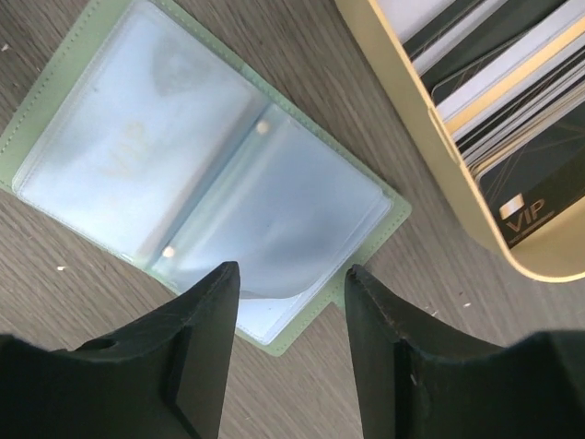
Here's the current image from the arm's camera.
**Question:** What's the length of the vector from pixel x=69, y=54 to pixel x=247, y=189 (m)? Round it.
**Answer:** 0.09 m

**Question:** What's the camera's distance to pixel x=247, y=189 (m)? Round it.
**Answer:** 0.19 m

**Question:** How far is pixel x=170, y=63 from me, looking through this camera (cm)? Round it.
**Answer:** 17 cm

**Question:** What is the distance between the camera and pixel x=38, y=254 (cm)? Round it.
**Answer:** 18 cm

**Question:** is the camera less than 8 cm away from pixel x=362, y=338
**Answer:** no

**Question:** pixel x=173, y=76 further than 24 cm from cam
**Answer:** no

